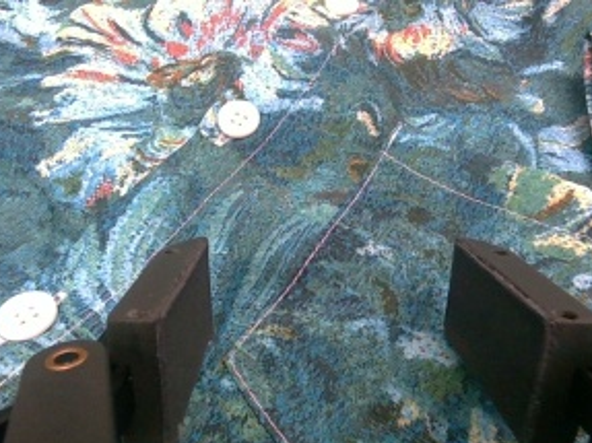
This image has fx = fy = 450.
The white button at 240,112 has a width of 0.5 inches.
